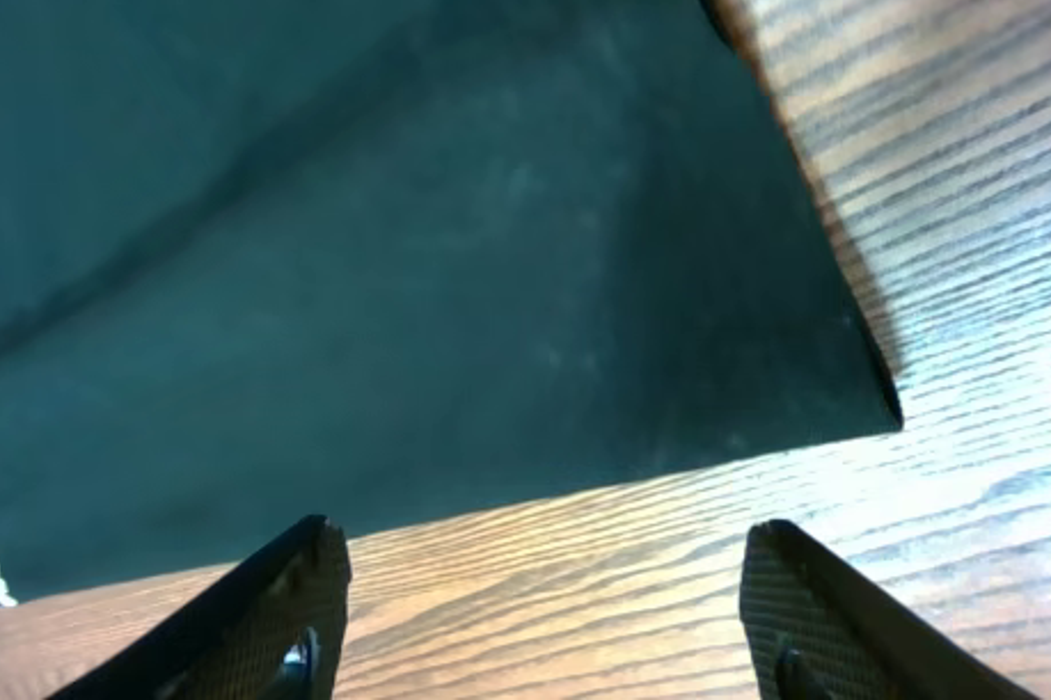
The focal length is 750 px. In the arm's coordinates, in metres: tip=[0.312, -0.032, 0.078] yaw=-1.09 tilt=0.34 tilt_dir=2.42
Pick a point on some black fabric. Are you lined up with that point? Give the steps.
Black fabric: at (317, 229)
Going straight down, the gripper lands at: (668, 251)
Error right in the picture ≈ -0.093 m
Error up in the picture ≈ -0.010 m (as if seen from straight overhead; perspective puts the point's pixel above the landing spot)
Picture right, in the arm's axes = (cos(yaw), sin(yaw)) = (cos(-1.09), sin(-1.09)) = (0.462, -0.887)
Picture up, in the arm's axes = (-sin(yaw), cos(yaw)) = (0.887, 0.462)
Move = error right × picture right + error up × picture up = -0.093 × (0.462, -0.887) + (-0.010) × (0.887, 0.462) = (-0.052, 0.078) m
Goal = tip + move = (0.312, -0.032) + (-0.052, 0.078) = (0.260, 0.046) m
Length of the move = √((-0.052)² + 0.078²) = 0.094 m
Lined up (within 0.02 m)? 0.094 ≥ 0.02, so no
